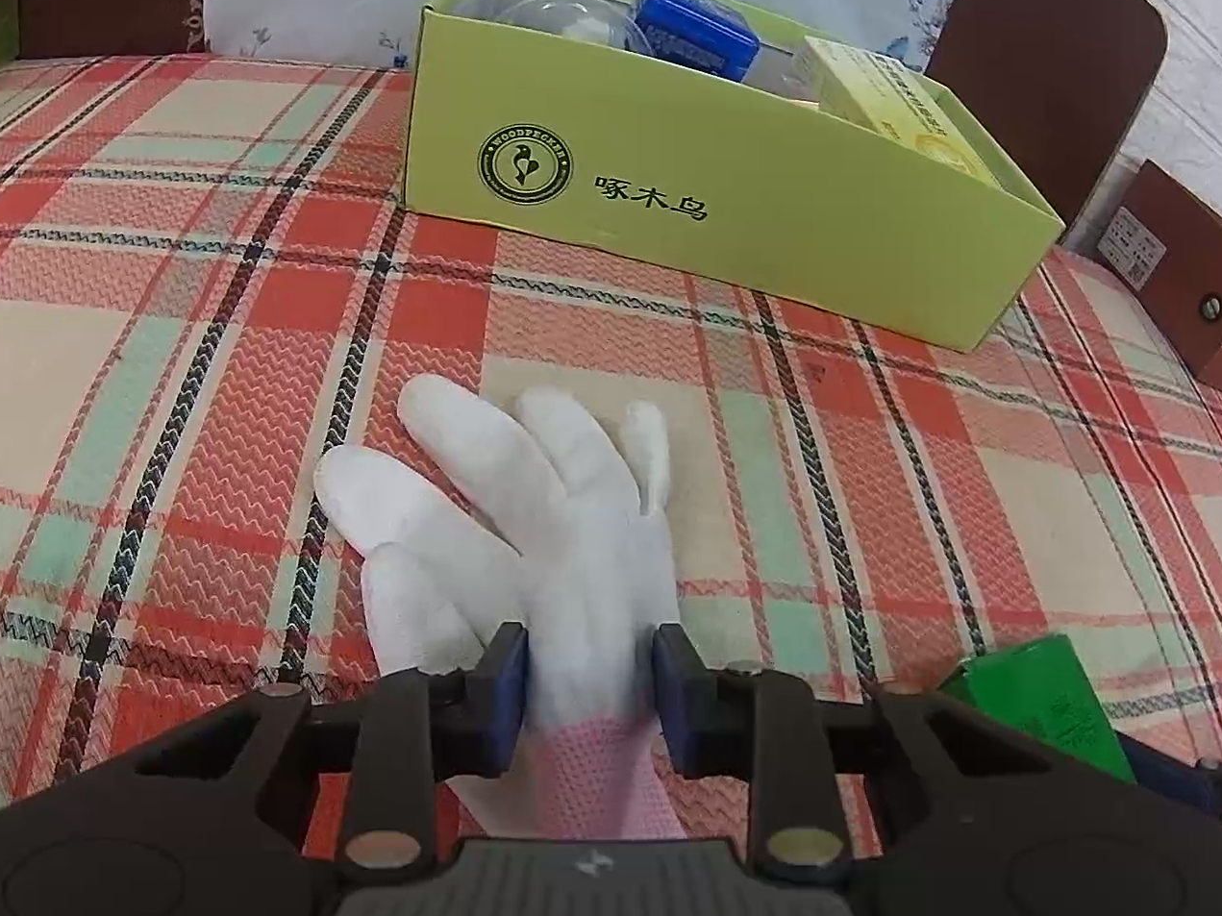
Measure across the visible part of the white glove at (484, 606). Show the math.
Actual size: about 7.3 cm
Edge pixels: (366, 609), (676, 603)
Apparent size = sqrt((676 - 366)^2 + (609 - 603)^2) = 310 px
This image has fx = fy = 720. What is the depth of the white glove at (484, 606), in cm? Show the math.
Depth = focal length * actual size / apparent size = 720 * 7.3 / 310 = 17.0 cm
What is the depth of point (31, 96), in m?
0.28
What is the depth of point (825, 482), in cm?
23.0
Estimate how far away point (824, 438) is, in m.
0.24
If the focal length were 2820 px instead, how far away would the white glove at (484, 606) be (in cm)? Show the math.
Depth = focal length * actual size / apparent size = 2820 * 7.3 / 310 = 66.4 cm
